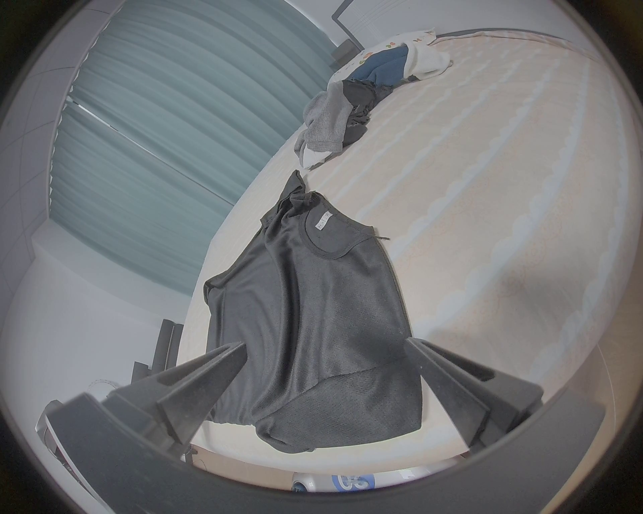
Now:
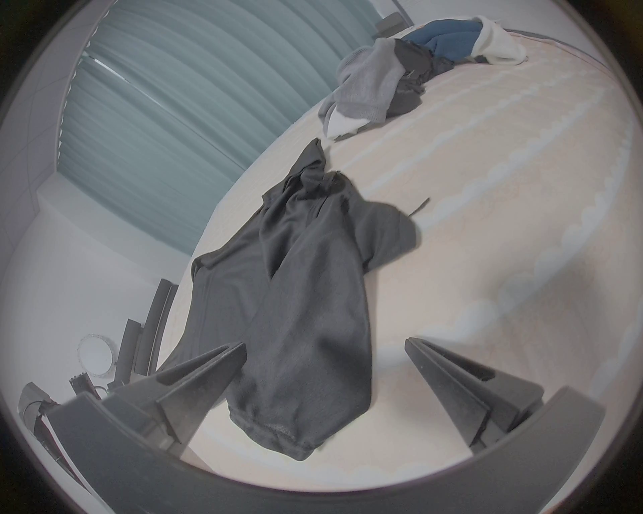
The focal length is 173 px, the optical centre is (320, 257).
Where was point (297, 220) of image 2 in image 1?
[291, 230]
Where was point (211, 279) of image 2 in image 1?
[224, 295]
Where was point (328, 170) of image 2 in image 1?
[307, 191]
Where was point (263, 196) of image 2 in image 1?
[261, 219]
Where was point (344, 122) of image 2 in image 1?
[314, 155]
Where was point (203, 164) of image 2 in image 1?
[194, 204]
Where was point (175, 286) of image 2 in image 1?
[178, 325]
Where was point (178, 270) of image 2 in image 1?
[180, 309]
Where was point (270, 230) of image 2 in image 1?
[272, 239]
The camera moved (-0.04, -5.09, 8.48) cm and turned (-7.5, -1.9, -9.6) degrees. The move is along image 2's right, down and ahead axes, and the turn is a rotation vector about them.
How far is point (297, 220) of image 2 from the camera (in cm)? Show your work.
Same point in image 1: (291, 230)
Lens distortion: small
Corrected for the turn = (291, 230) rotated by (7.5, 1.9, 9.6) degrees = (303, 202)
Parallax in y = 202 - 220 = -18 px
Pixels from centre = 202 - 257 = -55 px
Depth = (focal length · move down - pixels from centre · move ahead) / parallax = (173 · (-5.09) - (-55) · 8.48) / (-18) = (-880.57 - (-466.4)) / (-18) = -414.17 / (-18) = 23.0 cm
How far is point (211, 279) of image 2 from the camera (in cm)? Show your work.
Same point in image 1: (224, 295)
Lens distortion: too large to triangulate
Estimated depth ≈ 37.4 cm
